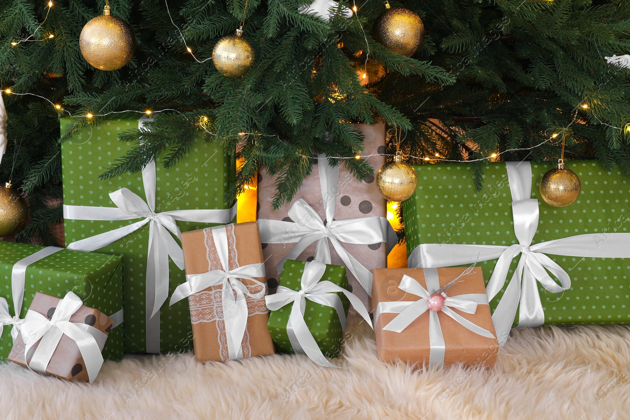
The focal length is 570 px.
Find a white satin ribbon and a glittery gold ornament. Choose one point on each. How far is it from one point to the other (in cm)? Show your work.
White satin ribbon: pixel (156, 238), depth ≈ 88.2 cm
Glittery gold ornament: pixel (107, 41), depth ≈ 78.5 cm
Difference in the image plane ≈ 27.6 cm
Depth difference = 88.2 - 78.5 = 9.7 cm
Straight-line distance = sqrt(difference in the image plane^2 + depth difference^2) = sqrt(27.6^2 + 9.7^2) = 29.3 cm
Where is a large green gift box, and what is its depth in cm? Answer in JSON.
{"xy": [144, 223], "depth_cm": 87.8}
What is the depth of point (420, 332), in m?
0.804
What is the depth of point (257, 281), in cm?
84.4
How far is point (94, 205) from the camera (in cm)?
88.3
